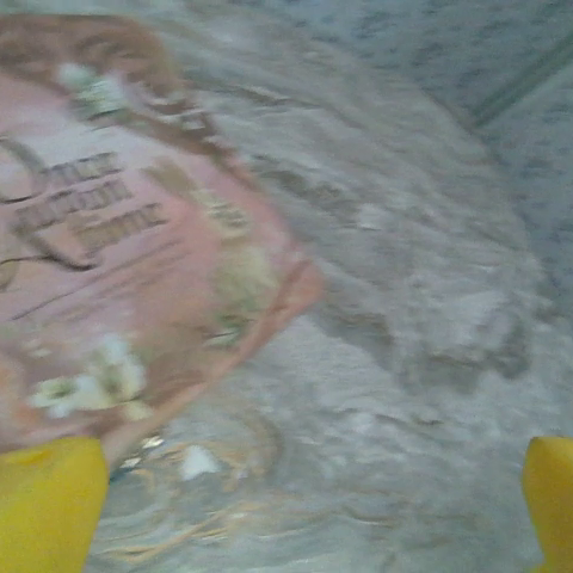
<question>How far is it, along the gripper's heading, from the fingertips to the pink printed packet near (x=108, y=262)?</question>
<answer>0.095 m</answer>
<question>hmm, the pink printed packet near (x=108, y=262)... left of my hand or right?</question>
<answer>left</answer>
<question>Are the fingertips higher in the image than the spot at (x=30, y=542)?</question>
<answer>yes</answer>
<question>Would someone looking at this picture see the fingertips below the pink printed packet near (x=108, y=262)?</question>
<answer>yes</answer>
